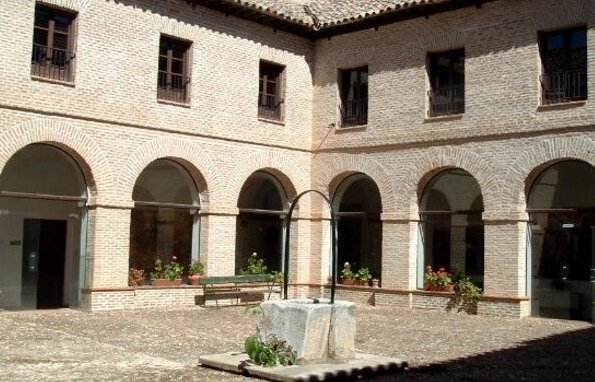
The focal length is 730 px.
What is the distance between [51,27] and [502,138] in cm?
1006

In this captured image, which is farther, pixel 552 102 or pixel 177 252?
pixel 177 252

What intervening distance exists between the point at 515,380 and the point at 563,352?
2.76m

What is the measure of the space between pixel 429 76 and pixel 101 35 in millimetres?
7806

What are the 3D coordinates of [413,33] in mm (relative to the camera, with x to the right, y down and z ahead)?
(2878, -3908, 18026)

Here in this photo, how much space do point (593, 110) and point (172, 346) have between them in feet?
32.0

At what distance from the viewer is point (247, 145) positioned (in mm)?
18436

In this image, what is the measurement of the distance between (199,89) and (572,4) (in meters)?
8.57

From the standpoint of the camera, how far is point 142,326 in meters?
13.4

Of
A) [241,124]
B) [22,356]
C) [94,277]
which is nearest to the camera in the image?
[22,356]

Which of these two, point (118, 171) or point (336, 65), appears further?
point (336, 65)

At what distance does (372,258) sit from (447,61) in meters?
6.13

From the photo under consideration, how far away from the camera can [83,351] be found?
10.4 m

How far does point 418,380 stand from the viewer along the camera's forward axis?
889 cm

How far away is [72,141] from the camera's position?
15121 mm

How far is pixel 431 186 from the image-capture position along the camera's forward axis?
1804 cm

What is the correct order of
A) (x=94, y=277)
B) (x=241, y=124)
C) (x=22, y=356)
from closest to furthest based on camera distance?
(x=22, y=356) < (x=94, y=277) < (x=241, y=124)

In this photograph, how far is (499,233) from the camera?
16357 mm

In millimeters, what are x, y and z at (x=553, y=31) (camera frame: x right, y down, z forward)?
(5620, -3502, 15962)

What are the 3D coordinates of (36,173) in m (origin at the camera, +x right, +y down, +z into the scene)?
(-6.24, -0.42, 17.38)

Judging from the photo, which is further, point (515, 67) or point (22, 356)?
point (515, 67)

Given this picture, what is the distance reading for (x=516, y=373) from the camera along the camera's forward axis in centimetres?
941

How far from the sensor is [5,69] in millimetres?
14179
